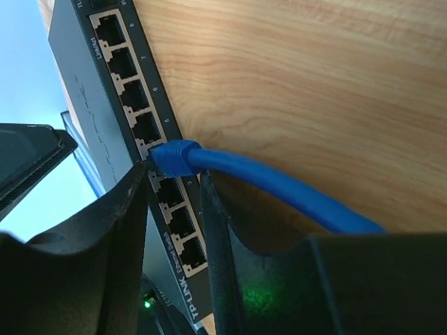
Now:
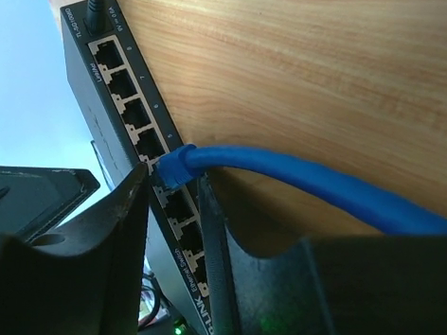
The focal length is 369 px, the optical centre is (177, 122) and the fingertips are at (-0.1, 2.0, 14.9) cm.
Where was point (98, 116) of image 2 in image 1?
[86, 88]
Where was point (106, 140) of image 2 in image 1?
[93, 113]
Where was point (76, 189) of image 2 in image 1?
[53, 144]
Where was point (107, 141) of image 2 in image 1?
[94, 114]
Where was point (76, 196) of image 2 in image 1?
[53, 151]
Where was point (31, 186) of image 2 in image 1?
[5, 142]
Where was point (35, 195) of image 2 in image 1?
[10, 151]
